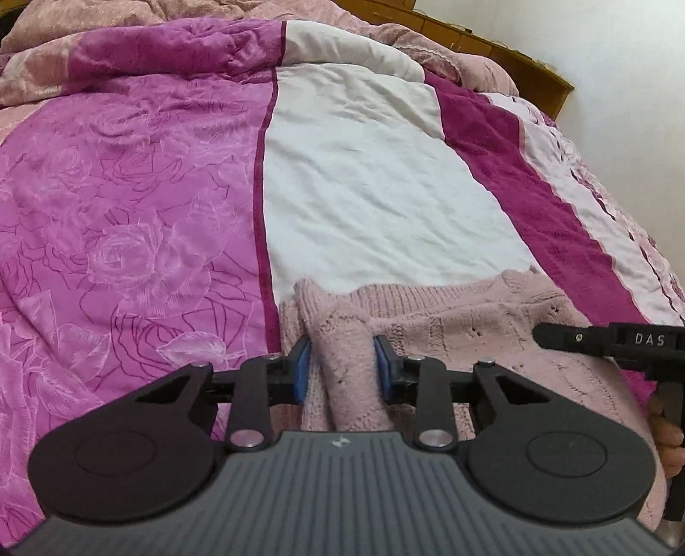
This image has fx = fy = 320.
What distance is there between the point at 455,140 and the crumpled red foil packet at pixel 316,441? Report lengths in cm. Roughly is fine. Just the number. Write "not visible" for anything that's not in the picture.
not visible
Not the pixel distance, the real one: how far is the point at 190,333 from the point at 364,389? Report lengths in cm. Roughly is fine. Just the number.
10
